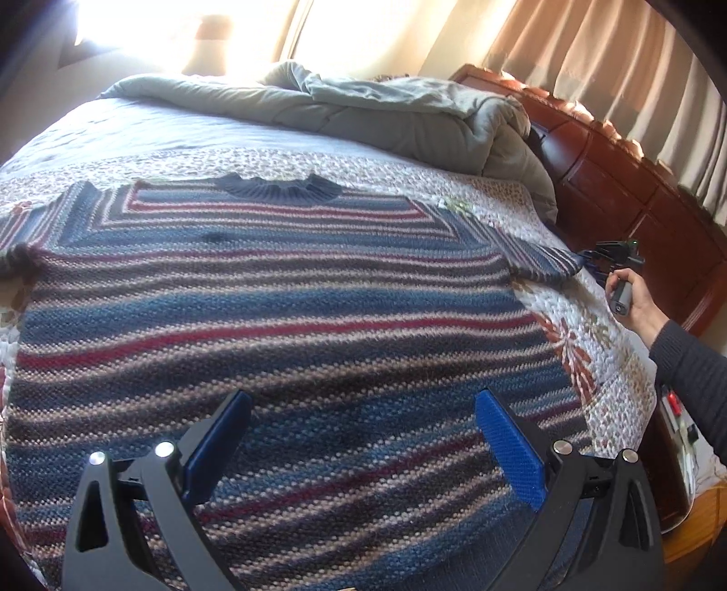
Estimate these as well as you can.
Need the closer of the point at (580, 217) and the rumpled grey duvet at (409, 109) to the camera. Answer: The rumpled grey duvet at (409, 109)
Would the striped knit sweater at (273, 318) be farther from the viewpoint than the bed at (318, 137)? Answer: Nope
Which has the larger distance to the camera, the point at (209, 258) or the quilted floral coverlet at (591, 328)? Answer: The quilted floral coverlet at (591, 328)
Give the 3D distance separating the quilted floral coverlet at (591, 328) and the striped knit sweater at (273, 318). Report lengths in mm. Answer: About 552 mm
